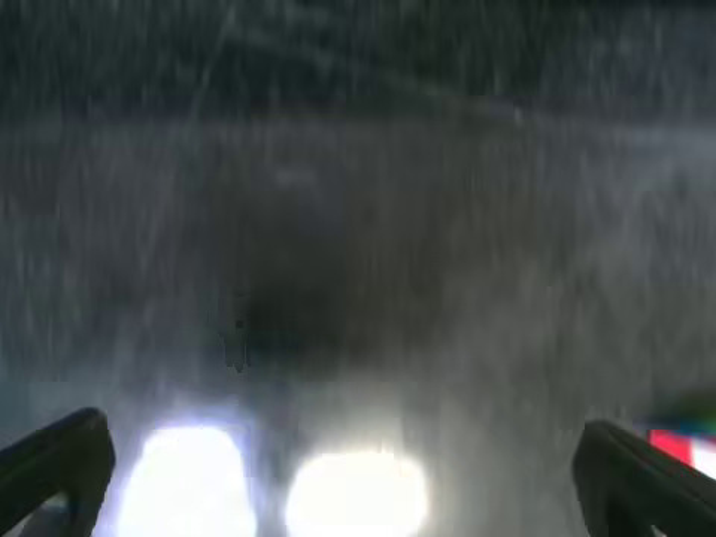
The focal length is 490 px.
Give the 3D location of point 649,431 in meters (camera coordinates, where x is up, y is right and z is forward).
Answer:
(-0.081, 0.145, 0.244)

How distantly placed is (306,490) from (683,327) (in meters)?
0.205

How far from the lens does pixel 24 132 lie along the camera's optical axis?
211 mm

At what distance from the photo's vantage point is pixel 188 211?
21.9cm

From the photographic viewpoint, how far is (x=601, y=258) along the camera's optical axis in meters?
0.250

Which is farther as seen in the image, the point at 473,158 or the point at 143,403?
the point at 473,158

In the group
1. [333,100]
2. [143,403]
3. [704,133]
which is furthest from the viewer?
[704,133]

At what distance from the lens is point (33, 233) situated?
8.18 inches

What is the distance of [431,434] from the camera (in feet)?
0.744

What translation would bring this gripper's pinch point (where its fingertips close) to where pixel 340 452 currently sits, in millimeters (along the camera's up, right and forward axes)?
(-52, -5, 120)

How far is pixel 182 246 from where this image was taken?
21.8 cm

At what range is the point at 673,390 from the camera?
0.249 m

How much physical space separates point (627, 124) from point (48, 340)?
30.0 cm

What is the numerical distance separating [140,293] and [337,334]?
0.090 meters

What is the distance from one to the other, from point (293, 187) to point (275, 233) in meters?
0.023

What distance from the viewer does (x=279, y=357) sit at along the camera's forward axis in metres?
0.220

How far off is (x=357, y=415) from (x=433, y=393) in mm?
37

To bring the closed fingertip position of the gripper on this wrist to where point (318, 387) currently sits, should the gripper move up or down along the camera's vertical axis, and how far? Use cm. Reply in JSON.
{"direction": "down", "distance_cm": 2.2}

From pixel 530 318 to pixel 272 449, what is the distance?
137 millimetres

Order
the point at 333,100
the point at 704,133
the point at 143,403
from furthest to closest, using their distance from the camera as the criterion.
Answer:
1. the point at 704,133
2. the point at 333,100
3. the point at 143,403

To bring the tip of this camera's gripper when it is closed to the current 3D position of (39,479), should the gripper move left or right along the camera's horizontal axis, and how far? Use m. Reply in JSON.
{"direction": "left", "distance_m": 0.046}

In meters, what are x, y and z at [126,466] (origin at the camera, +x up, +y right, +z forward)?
(-0.085, -0.099, 0.204)

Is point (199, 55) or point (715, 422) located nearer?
point (199, 55)

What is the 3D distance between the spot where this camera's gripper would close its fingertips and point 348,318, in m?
0.128

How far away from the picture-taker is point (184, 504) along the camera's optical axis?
0.678ft

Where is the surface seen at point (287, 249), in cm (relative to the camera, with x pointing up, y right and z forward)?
(0.9, -3.3, 22.5)
